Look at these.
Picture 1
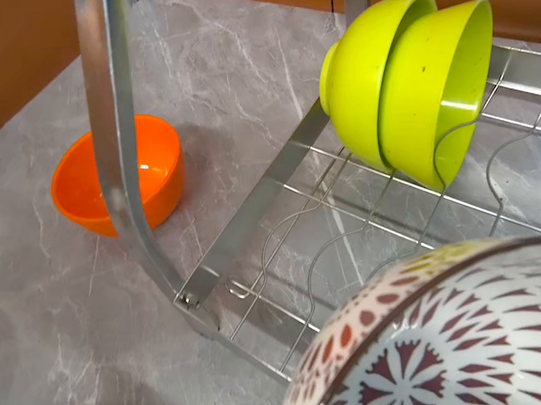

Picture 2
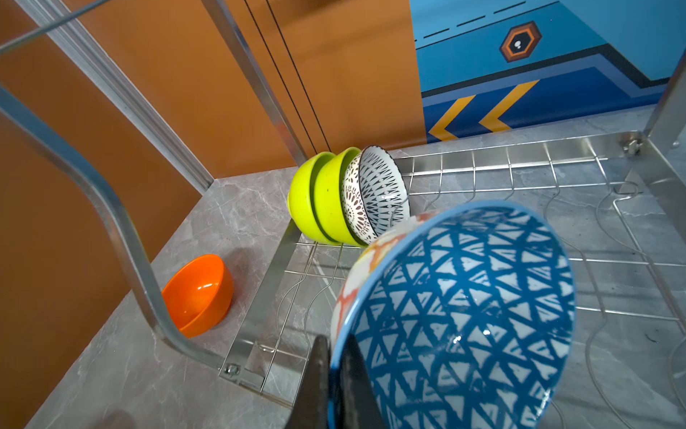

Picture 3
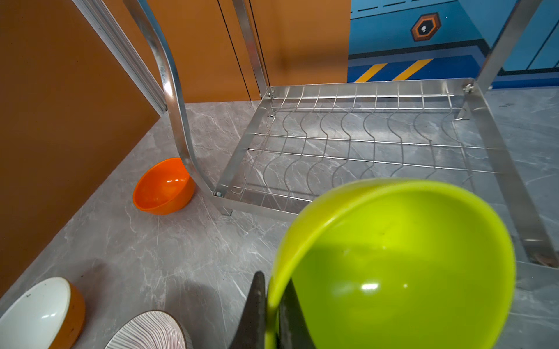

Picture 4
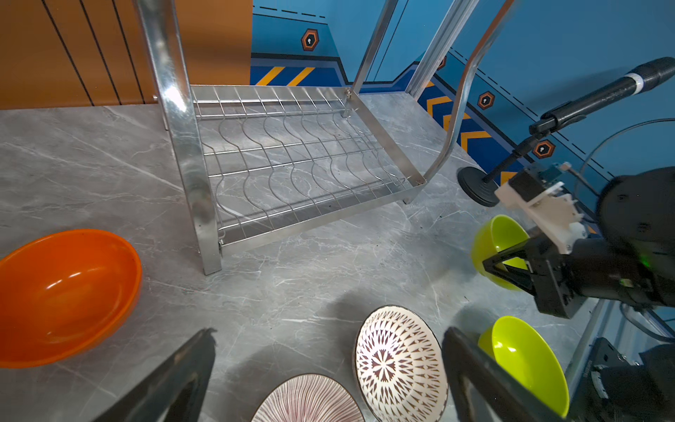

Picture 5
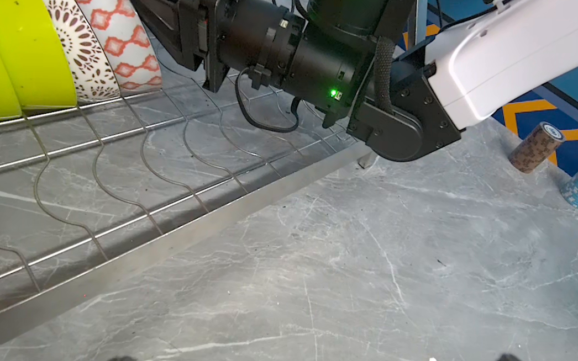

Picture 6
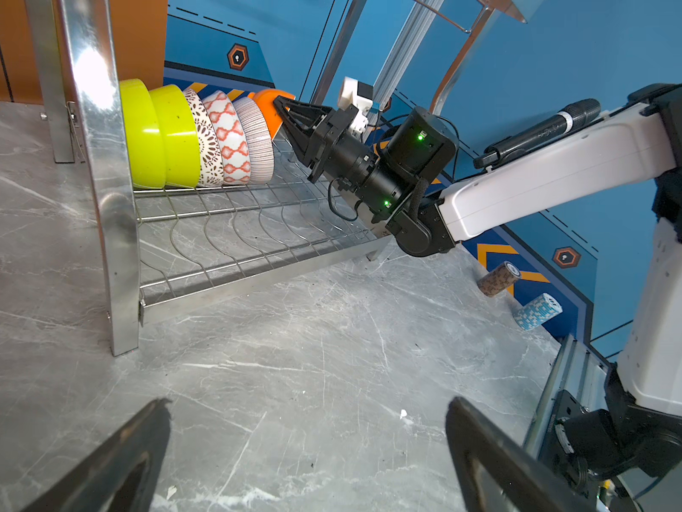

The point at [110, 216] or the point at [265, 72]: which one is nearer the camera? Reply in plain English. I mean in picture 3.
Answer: The point at [110, 216].
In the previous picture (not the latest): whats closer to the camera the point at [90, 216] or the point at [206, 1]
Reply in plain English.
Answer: I'd say the point at [206, 1].
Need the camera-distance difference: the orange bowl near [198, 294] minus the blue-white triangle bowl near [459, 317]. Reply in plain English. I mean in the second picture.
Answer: It's 8.9 inches farther away.
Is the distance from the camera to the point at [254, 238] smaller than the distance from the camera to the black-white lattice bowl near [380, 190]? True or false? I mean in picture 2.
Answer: false
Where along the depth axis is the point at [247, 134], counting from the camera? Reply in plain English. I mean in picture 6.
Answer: 13.7 inches from the camera.
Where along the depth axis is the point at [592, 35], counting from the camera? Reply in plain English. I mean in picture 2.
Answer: Estimated at 12.8 inches.
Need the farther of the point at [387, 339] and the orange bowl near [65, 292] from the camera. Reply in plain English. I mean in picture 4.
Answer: The point at [387, 339] sits farther back.
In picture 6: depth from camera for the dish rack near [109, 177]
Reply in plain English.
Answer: It's about 5.8 inches away.
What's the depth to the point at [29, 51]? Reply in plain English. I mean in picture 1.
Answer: Around 23.6 inches.
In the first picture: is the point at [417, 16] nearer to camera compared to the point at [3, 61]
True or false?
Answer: true
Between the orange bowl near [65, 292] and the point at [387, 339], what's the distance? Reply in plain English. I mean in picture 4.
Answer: Around 13.7 inches, point to point.
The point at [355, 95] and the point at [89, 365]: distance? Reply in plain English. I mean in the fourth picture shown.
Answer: Roughly 22.8 inches in a straight line.
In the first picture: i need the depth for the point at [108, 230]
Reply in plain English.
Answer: The point at [108, 230] sits about 13.5 inches away.
